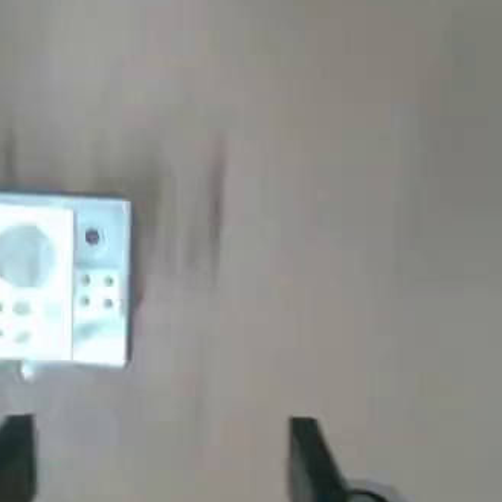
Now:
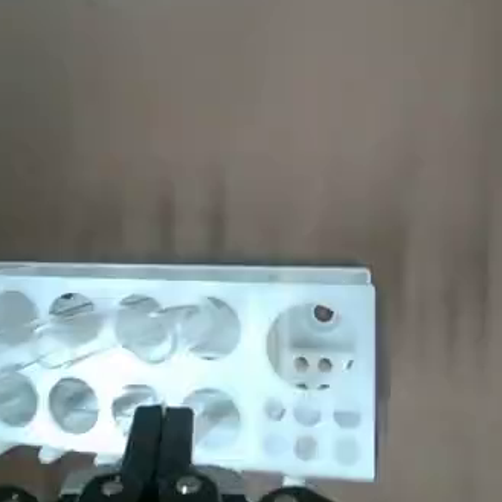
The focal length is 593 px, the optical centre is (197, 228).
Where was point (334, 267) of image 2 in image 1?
[103, 197]
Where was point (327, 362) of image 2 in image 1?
[95, 278]
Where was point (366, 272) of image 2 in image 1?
[127, 202]
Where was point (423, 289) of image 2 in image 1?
[173, 217]
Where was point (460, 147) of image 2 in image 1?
[207, 98]
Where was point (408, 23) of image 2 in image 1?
out of view
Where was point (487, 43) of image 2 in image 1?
[233, 10]
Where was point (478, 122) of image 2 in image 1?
[222, 78]
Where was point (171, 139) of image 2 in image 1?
out of view
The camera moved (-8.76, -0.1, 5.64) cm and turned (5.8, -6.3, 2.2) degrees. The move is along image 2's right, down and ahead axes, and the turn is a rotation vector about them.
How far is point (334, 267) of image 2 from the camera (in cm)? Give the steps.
Same point in image 1: (103, 197)
Lens distortion: small
Corrected for the turn = (103, 197) rotated by (-5.8, 6.3, -2.2) degrees = (169, 259)
Disparity in x = 169 - 334 = -165 px
Pixels from centre = 169 - 197 = -28 px
Depth = (focal length * move right - pixels from centre * move ahead) / disparity = (593 * (-8.76) - (-28) * 5.64) / (-165) = (-5194.68 - (-157.92)) / (-165) = -5036.76 / (-165) = 30.5 cm
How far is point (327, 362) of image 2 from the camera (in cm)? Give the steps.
Same point in image 1: (95, 278)
Lens distortion: small
Corrected for the turn = (95, 278) rotated by (-5.8, 6.3, -2.2) degrees = (163, 341)
Disparity in x = 163 - 327 = -164 px
Pixels from centre = 163 - 197 = -34 px
Depth = (focal length * move right - pixels from centre * move ahead) / disparity = (593 * (-8.76) - (-34) * 5.64) / (-164) = (-5194.68 - (-191.76)) / (-164) = -5002.92 / (-164) = 30.5 cm
